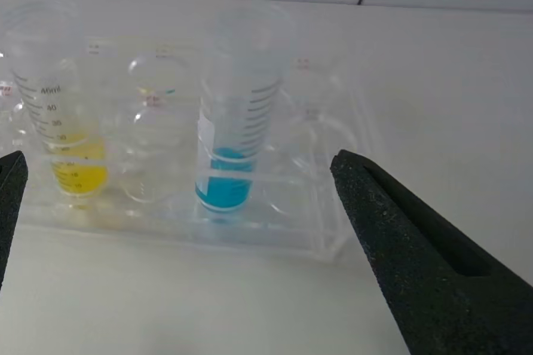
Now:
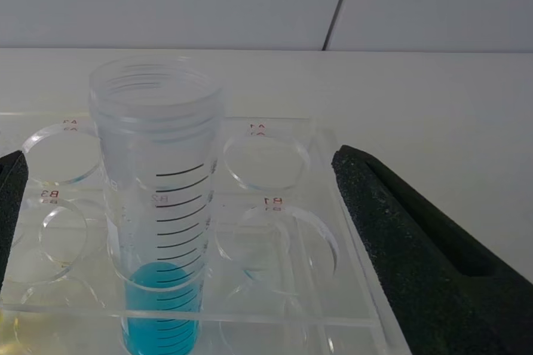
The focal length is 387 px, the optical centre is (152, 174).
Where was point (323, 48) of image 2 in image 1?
[359, 2]
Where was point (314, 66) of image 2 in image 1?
[346, 20]
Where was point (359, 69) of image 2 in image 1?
[387, 24]
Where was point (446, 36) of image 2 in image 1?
out of view
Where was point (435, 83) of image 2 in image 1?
[453, 39]
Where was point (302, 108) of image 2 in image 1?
[333, 54]
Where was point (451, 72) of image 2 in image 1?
[469, 31]
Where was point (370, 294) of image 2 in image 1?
hidden
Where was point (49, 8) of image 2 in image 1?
out of view
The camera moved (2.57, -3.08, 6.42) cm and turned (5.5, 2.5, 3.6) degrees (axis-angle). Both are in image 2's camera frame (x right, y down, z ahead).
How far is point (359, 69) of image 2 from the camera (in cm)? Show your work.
Same point in image 1: (387, 24)
Lens distortion: small
Corrected for the turn = (387, 24) rotated by (-5.5, -2.5, -3.6) degrees = (349, 55)
Parallax in y = 55 − 69 = -14 px
Pixels from centre = 55 − 174 = -119 px
Depth = (focal length × move down − pixels from centre × move ahead) / parallax = (387 × (-3.08) − (-119) × 6.42) / (-14) = (-1191.96 − (-763.98)) / (-14) = -427.98 / (-14) = 30.6 cm
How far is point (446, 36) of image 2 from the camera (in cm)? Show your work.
Same point in image 1: out of view, so can't triangulate
Depth ≈ 31.5 cm
